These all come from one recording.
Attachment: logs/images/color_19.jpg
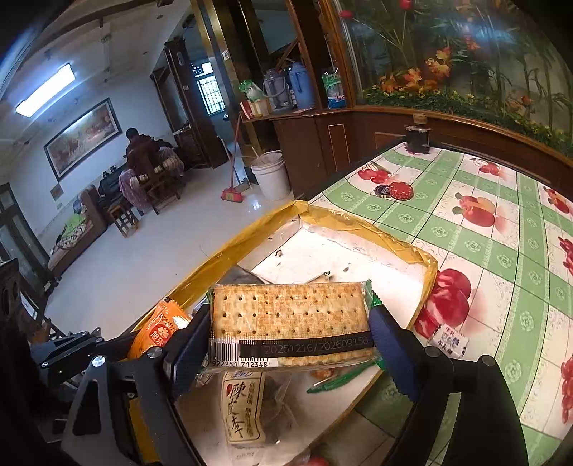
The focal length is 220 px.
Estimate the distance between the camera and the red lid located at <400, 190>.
29.4 cm

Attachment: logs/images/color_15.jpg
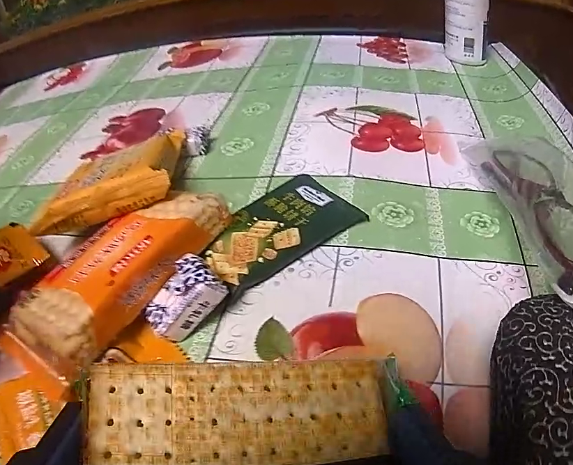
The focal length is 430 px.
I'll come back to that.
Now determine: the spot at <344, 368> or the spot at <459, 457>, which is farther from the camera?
the spot at <344, 368>

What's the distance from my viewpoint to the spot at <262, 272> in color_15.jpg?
18.8 cm

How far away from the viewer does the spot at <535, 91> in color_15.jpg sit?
29.7 cm

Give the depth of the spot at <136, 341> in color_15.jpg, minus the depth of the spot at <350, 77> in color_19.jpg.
-81.2 cm

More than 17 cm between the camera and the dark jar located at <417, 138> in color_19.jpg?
yes

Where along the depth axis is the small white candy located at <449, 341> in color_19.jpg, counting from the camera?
12.7 cm

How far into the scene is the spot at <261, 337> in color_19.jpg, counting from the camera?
9.7 cm

